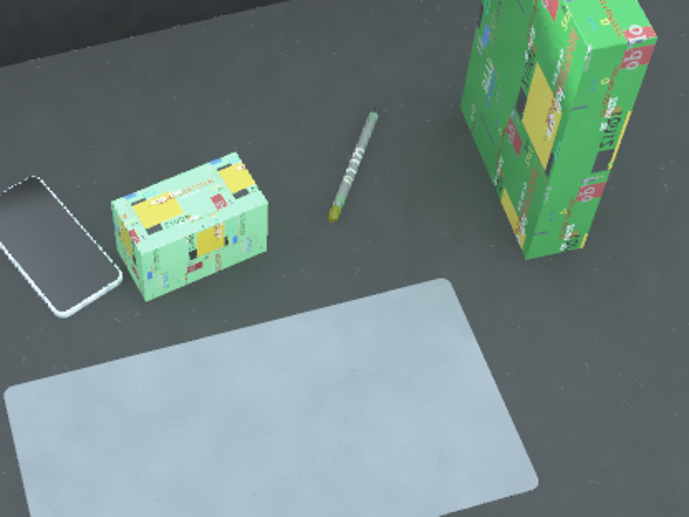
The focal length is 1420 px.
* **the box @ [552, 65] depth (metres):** 1.14
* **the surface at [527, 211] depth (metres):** 1.27
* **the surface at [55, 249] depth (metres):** 1.27
